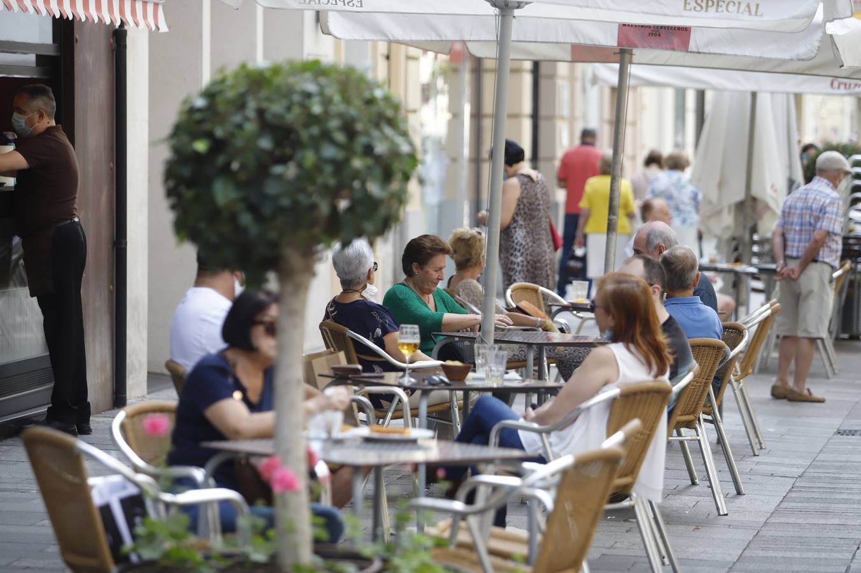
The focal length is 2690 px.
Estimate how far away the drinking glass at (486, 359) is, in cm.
1112.5
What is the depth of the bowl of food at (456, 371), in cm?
1101.6
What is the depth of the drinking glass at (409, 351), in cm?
1168.0
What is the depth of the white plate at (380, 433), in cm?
818.7
